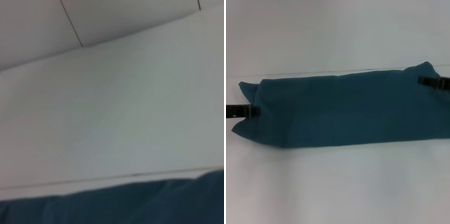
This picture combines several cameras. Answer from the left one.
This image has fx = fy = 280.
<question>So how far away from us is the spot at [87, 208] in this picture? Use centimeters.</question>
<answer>Maybe 36.3 centimeters.</answer>
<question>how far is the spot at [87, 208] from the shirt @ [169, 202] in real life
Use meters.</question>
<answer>They're about 0.108 meters apart.</answer>
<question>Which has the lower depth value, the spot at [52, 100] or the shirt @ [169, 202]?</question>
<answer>I'd say the shirt @ [169, 202].</answer>
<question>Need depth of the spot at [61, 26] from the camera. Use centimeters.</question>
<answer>Somewhere near 94.6 centimeters.</answer>
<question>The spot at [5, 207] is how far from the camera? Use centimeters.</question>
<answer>It's 43.7 centimeters away.</answer>
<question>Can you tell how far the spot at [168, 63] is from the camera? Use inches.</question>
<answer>About 24.1 inches from the camera.</answer>
